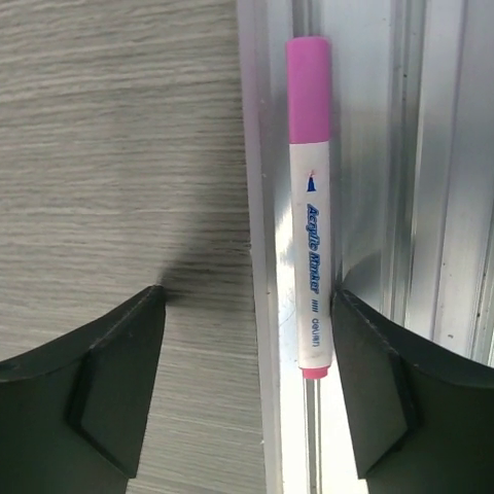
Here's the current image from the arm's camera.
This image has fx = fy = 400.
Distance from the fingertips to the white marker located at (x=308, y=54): eighty-three millimetres.
